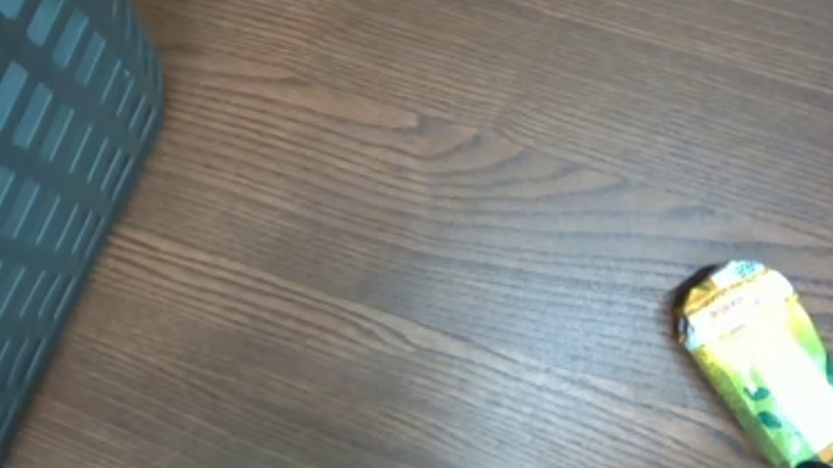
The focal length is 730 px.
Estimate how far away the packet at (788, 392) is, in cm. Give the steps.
Real span ≈ 5.6 cm
Edge pixels: (742, 426), (828, 363)
Span in the image = √((828 - 742)² + (426 - 363)²) = 107 px
Distance from the camera = focal length · real span / span in the image = 730 · 5.6 / 107 = 38.2 cm
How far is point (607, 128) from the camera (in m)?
0.45
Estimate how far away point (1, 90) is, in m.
0.26
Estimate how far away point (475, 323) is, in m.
0.43
